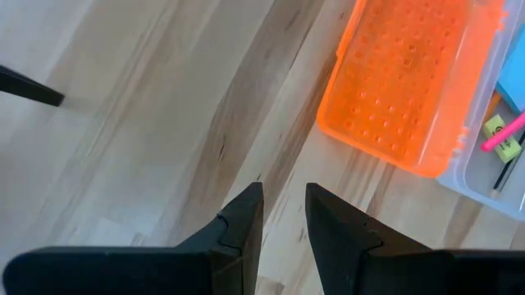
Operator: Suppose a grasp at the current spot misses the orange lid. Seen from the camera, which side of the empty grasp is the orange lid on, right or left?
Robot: right
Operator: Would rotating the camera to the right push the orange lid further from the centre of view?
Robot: no
